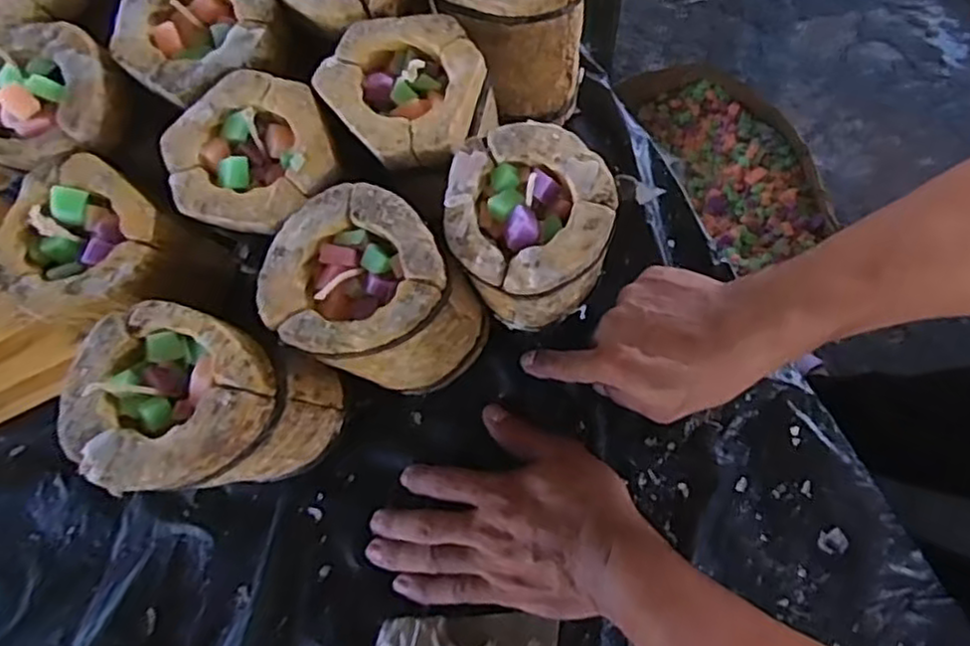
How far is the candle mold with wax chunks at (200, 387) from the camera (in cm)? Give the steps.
Edges: (59, 398), (344, 398)
Real size ≈ 16.4 cm
Apparent size = 344 - 59 = 285 px
Focal length ≈ 690 px
Distance from the camera = focal length × real size / apparent size = 690 × 16.4 / 285 = 39.7 cm
